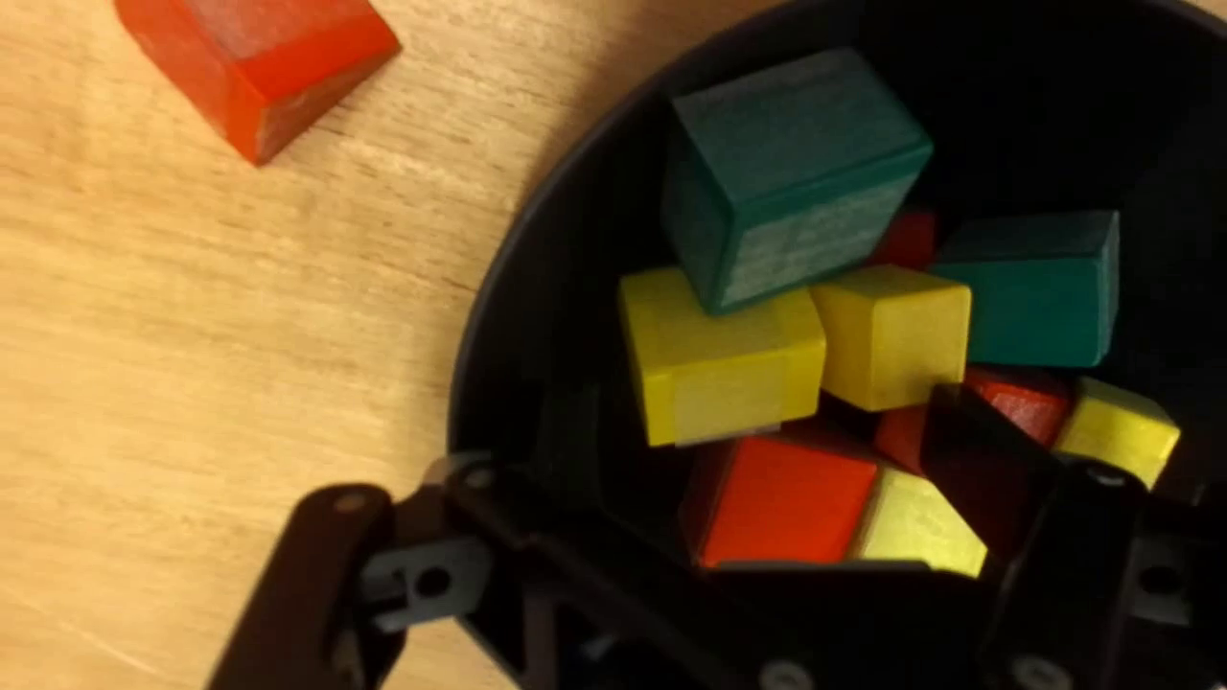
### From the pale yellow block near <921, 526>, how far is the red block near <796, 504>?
0.03 m

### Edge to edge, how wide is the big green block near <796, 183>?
0.05 m

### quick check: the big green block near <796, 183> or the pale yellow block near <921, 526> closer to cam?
the big green block

